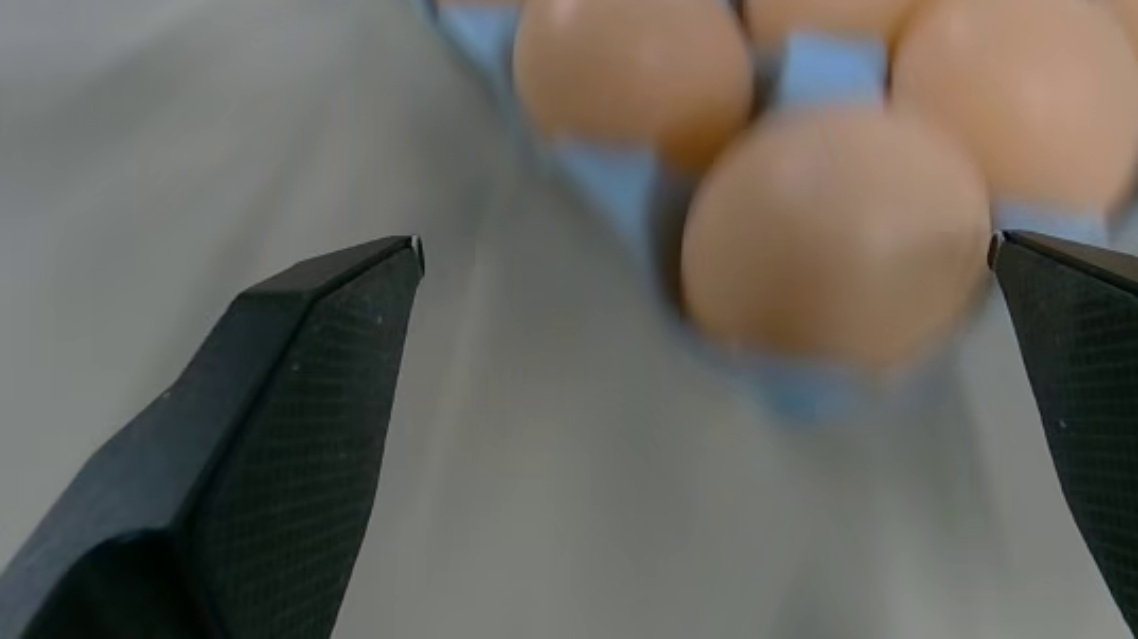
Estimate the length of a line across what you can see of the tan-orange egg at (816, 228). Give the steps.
Actual size ≈ 3.8 cm
Endpoints: (694, 203), (984, 263)
Size in the image = √((984 − 694)² + (263 − 203)²) = 296 px
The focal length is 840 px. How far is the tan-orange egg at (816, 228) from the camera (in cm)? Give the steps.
Distance = focal length × actual size ÷ size in the image = 840 × 3.8 ÷ 296 = 10.8 cm
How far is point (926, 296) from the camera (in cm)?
10.3
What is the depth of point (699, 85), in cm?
13.2
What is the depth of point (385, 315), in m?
0.09
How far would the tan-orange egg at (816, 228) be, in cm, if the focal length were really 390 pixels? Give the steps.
Distance = focal length × actual size ÷ size in the image = 390 × 3.8 ÷ 296 = 5.0 cm
